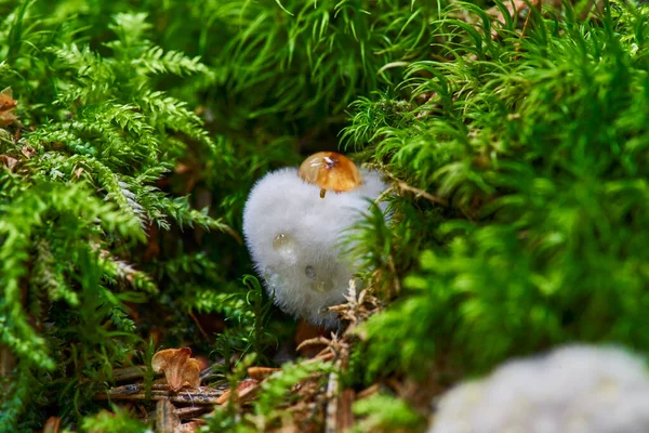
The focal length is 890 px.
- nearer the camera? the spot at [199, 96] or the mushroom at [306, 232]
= mushroom at [306, 232]
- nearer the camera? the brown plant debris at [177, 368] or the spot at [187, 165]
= brown plant debris at [177, 368]
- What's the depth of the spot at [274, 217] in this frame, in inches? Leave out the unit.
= 4.4
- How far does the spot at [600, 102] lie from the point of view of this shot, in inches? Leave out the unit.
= 3.8
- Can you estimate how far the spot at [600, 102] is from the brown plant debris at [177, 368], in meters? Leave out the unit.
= 0.060
